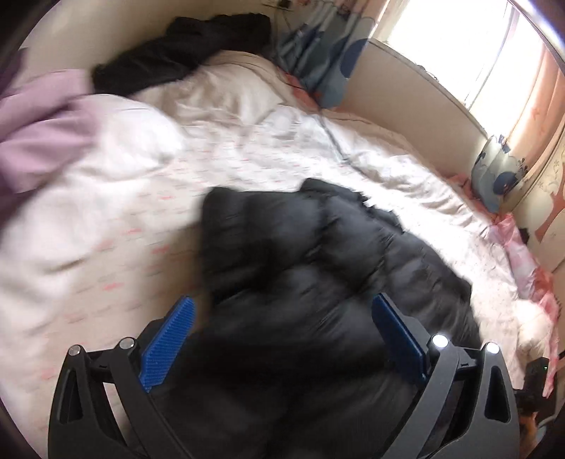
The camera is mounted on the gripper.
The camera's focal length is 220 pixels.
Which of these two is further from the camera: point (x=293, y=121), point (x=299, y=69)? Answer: point (x=299, y=69)
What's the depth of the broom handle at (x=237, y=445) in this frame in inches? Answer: Not in this picture.
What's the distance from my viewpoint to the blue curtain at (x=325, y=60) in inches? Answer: 24.8
